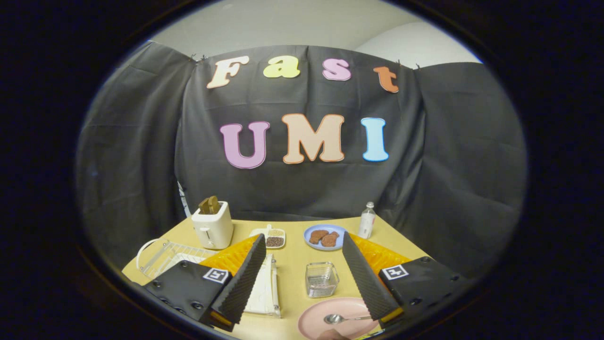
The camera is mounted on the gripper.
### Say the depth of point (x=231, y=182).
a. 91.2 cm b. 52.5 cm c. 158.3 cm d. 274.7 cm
a

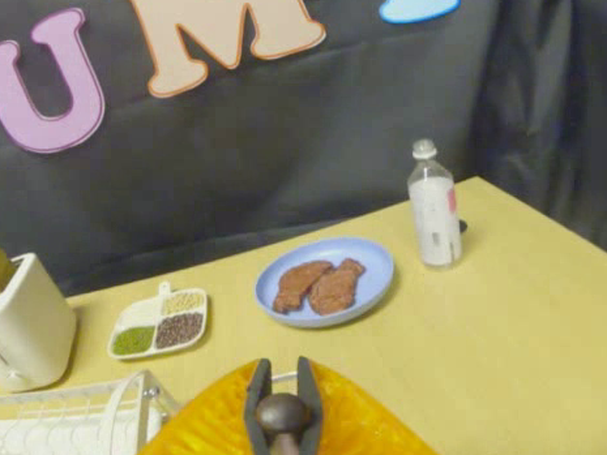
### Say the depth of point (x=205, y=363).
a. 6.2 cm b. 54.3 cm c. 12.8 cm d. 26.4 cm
b

